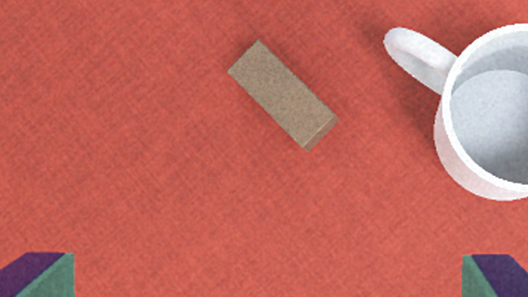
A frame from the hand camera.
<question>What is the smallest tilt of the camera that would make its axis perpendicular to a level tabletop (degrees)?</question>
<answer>11 degrees.</answer>
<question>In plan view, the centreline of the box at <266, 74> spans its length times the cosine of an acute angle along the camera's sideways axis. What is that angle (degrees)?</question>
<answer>46 degrees.</answer>
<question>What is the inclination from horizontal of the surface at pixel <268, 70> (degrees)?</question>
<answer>0 degrees.</answer>
